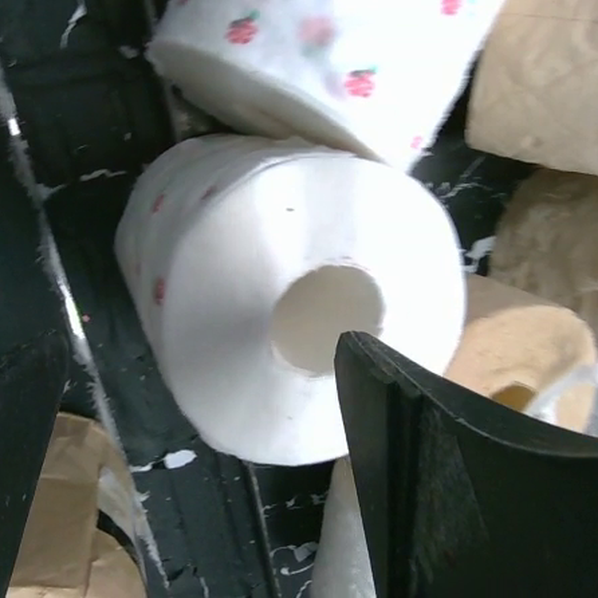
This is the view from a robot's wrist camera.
Operator: If a fog effect that thickens with distance were added to this image, which of the plain white roll @ <342, 574> or the loose-sheet roll @ <342, 51> would look more washed out?
Robot: the plain white roll
Operator: If the photo were rotated 180 degrees, which side of the tan roll @ <524, 342> would the plain white roll @ <342, 574> be on, right or left?
Robot: right
Operator: If a scanner read this picture from top to bottom, which of the plain white roll @ <342, 574> or the tan roll @ <524, 342> would get scanned last?
Robot: the plain white roll
Operator: With x counting up from the image's left edge, would assigning the plain white roll @ <342, 574>'s x to the tan roll @ <524, 342> by mistake give an x that is too large or too small?
Robot: too small
Operator: Suppose a leash fixed at the camera lets a toy go as far as the loose-sheet roll @ <342, 51> at most. Could the toy get to the plain white roll @ <342, 574>?
Robot: no
